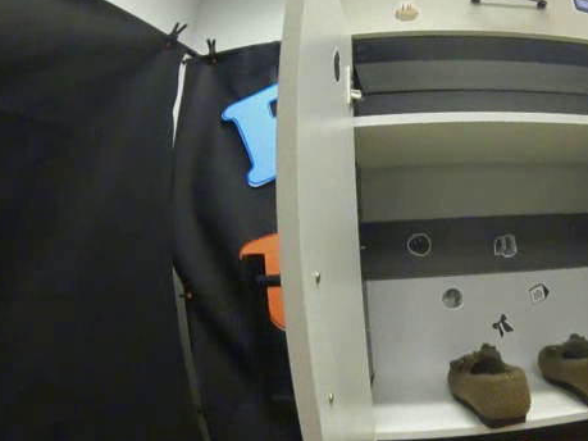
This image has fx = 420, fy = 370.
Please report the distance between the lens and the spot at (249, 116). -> 42.6 in
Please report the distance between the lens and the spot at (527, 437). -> 21.3 in
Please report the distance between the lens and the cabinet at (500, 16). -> 17.7 in
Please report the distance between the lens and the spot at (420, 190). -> 27.8 in
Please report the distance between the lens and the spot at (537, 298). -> 24.8 in
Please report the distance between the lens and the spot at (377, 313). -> 27.4 in
